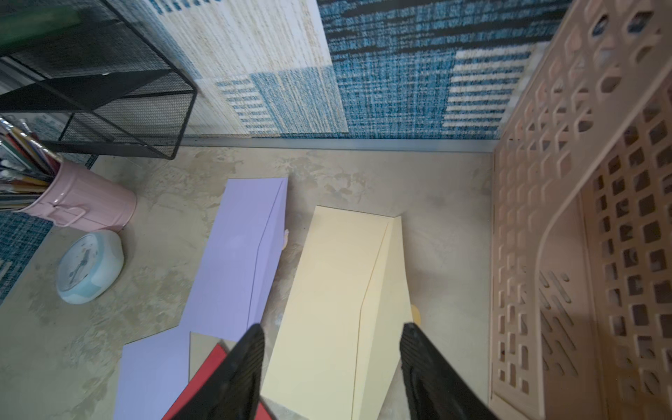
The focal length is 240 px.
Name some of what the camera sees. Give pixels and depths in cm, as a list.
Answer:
- pale blue clock (89,267): 36.3 cm
- pink pencil cup (91,203): 38.5 cm

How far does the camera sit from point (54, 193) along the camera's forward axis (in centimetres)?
34.5

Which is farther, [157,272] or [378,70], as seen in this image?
[157,272]

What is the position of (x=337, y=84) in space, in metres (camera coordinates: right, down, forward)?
(0.008, -0.156, 0.320)

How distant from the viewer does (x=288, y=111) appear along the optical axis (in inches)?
15.08

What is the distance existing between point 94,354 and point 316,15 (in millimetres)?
521

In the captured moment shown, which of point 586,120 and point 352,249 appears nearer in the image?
point 586,120

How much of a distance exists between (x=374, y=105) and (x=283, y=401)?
0.36 meters

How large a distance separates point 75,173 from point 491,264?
594 millimetres

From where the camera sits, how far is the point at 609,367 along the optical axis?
0.19m

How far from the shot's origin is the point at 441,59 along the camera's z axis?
26.2cm

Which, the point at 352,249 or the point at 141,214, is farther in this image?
the point at 141,214

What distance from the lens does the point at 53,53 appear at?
0.39 m

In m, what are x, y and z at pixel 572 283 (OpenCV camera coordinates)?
(0.230, 0.067, 0.225)

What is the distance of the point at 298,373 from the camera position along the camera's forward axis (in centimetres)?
26.4

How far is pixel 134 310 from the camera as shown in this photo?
35.6cm

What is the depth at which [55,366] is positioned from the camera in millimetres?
355

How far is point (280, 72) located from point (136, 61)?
0.24 meters
